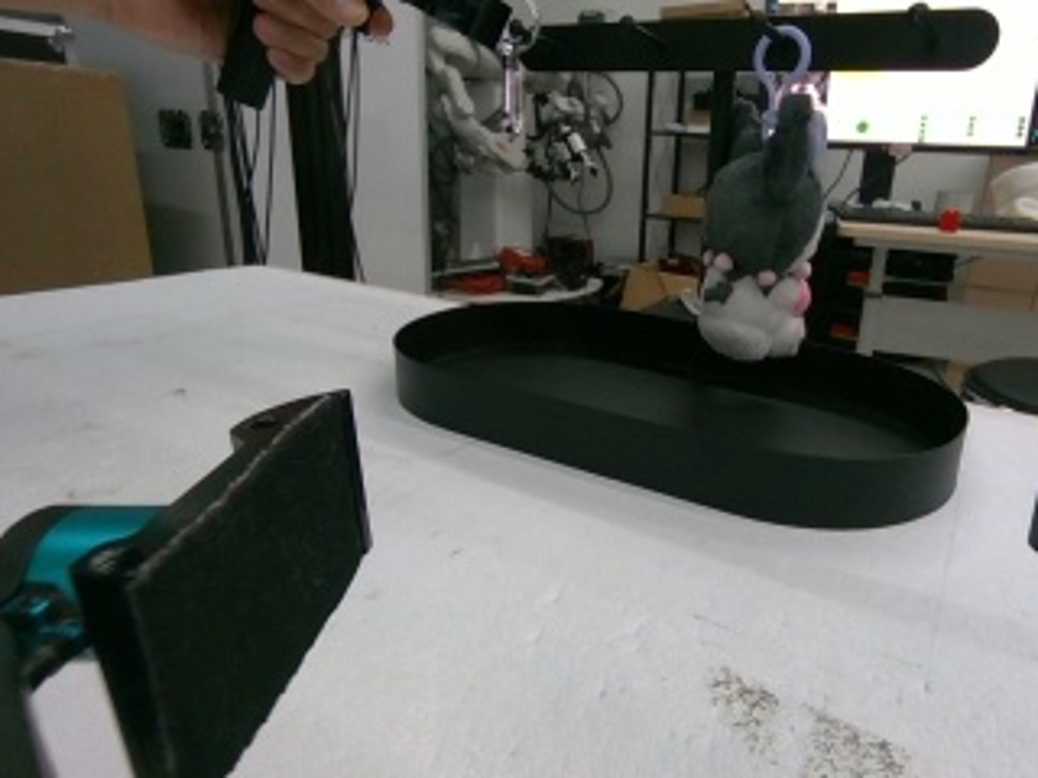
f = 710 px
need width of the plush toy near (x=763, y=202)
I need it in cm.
5.5 cm
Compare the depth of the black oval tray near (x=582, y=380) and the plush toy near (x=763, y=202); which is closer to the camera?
The plush toy
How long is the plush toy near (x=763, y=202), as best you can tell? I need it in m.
0.110 m
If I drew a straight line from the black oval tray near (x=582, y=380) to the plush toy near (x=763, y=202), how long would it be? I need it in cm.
14.5 cm
